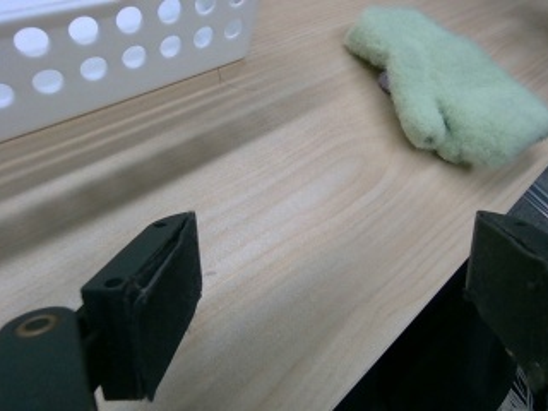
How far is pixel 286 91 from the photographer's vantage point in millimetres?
181

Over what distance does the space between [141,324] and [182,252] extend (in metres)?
0.021

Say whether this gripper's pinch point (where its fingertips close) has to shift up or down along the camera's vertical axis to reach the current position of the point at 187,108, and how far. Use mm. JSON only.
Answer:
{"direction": "up", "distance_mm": 49}

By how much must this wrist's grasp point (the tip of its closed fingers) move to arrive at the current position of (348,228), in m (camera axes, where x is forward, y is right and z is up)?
(0.036, 0.010, -0.002)

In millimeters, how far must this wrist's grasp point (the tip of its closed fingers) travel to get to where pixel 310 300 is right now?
32

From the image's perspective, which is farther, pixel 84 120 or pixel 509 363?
pixel 509 363

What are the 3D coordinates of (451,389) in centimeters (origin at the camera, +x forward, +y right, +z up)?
(20.3, 10.2, -10.6)

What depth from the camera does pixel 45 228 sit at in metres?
0.125

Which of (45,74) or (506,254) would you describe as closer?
(506,254)

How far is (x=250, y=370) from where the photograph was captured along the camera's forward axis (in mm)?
114

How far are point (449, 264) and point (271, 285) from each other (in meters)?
0.076

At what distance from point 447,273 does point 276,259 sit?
71mm

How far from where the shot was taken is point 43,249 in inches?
4.80

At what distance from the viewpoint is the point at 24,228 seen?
124 millimetres

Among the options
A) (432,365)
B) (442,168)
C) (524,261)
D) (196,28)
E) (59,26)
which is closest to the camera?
(524,261)

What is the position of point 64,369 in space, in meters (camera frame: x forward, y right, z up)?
(0.054, -0.029, -0.023)

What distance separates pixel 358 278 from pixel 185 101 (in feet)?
0.341

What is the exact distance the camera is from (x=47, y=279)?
0.117 meters

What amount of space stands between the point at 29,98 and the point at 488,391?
0.261 m

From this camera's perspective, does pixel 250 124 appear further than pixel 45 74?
Yes

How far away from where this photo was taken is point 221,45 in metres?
0.166

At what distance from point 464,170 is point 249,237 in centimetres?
11.6

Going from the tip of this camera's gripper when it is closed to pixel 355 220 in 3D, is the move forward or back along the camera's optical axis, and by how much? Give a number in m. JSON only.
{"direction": "forward", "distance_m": 0.039}

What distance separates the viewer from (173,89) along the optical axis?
0.167 meters

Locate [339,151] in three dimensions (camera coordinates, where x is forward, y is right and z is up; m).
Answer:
(0.168, 0.030, 0.025)

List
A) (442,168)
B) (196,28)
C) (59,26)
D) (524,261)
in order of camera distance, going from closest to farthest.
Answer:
1. (524,261)
2. (59,26)
3. (196,28)
4. (442,168)

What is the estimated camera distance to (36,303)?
0.373 feet
